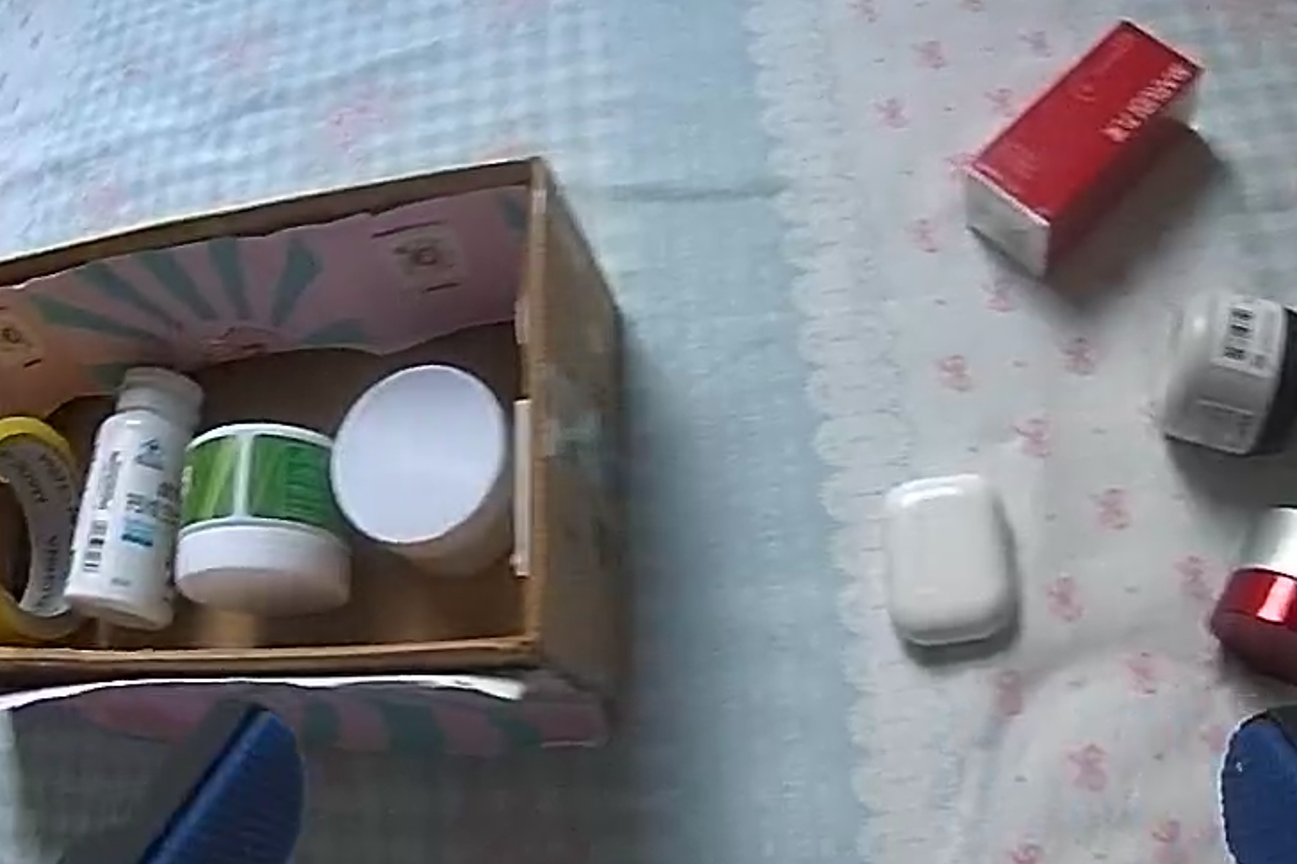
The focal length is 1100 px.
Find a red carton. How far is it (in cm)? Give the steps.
Position in the image: (1055, 170)
Edge pixels: (1037, 98), (1127, 188)
Apparent size = sqrt((1127 - 1037)**2 + (188 - 98)**2) = 127 px
True size ~ 4.9 cm
Distance = focal length * true size / apparent size = 1100 * 4.9 / 127 = 42.4 cm
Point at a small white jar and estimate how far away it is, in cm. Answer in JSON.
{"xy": [145, 435], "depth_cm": 40.7}
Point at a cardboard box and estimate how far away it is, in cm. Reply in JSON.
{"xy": [293, 300], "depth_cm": 41.4}
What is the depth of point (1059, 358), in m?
0.406
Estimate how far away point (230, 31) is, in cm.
55.8
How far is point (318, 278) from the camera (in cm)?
39.8
